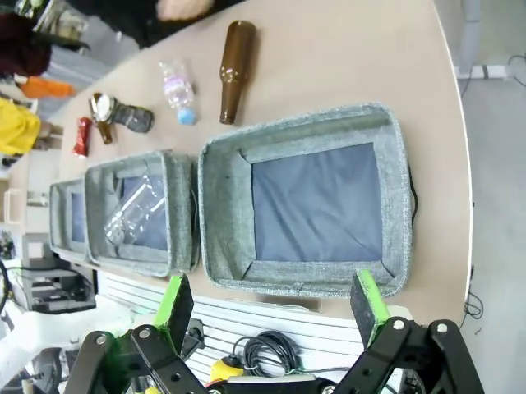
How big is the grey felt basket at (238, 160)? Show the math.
Real size ≈ 22.2 cm
Edges: (302, 116), (308, 296)
Apparent size = √((308 - 302)² + (296 - 116)²) = 180 px
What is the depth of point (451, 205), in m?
0.338
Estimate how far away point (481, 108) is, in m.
0.941
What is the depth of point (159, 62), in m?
0.653
